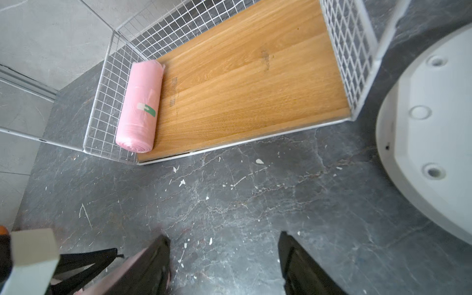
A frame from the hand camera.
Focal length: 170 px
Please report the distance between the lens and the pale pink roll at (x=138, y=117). That's 22.6 centimetres.
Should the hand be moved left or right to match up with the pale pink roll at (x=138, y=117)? Left, that's it.
